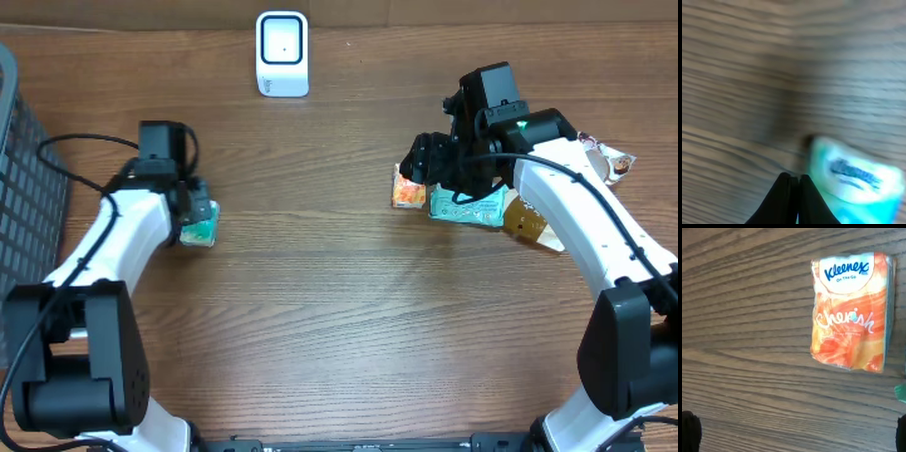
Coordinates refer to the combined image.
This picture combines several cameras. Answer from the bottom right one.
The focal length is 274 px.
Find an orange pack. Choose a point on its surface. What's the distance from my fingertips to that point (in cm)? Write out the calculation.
Where the fingertips would meet: at (803, 427), depth: about 9.5 cm
Orange pack: at (850, 315), depth: about 17.6 cm
Forward = object depth - fingertip depth = 17.6 - 9.5 = 8.1 cm
Right of the fingertips: about 3.0 cm
Down from the fingertips: about -4.2 cm
Distance = sqrt(forward^2 + right^2 + down^2) = sqrt(8.1^2 + 3.0^2 + (-4.2)^2) = 9.6 cm
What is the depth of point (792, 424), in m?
0.240
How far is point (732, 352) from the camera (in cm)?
25.5
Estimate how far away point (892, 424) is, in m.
0.204
